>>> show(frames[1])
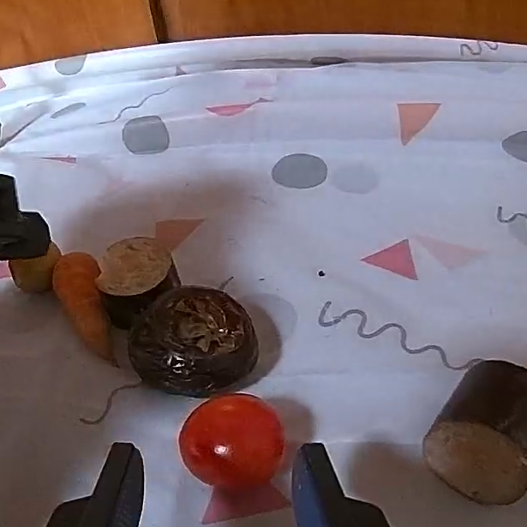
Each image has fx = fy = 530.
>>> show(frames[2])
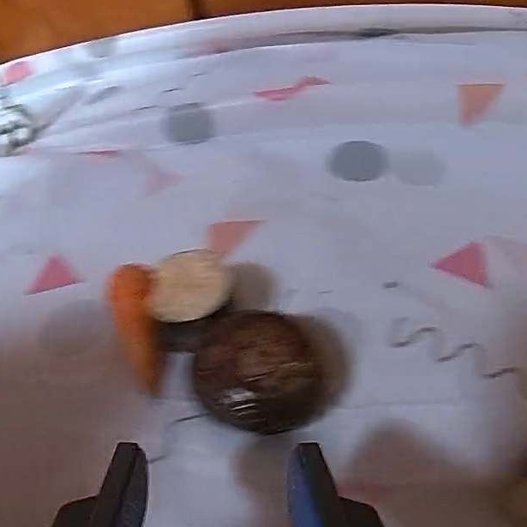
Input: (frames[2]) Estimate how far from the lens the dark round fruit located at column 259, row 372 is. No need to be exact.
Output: 0.16 m
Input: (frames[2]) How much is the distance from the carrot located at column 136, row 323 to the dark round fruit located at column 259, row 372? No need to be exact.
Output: 0.06 m
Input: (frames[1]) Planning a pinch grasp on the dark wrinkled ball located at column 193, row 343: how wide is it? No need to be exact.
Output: 0.04 m
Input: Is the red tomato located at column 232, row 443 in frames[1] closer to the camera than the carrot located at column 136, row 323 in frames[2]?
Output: yes
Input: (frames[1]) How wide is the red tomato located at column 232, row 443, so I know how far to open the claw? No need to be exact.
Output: 0.03 m
